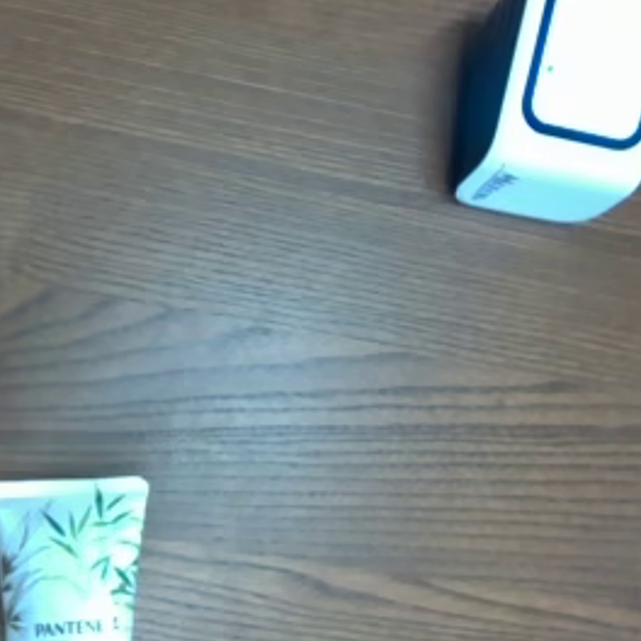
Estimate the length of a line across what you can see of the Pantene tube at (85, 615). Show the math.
Actual size ≈ 5.9 cm
Edge pixels: (6, 615), (132, 615)
Apparent size = 132 - 6 = 126 px
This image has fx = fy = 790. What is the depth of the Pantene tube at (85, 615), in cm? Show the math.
Distance = focal length · actual size / apparent size = 790 · 5.9 / 126 = 37.0 cm
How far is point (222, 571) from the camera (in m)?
0.404
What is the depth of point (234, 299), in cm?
42.6
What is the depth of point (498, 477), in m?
0.440
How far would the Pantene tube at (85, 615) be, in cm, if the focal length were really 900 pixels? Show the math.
Distance = focal length · actual size / apparent size = 900 · 5.9 / 126 = 42.1 cm
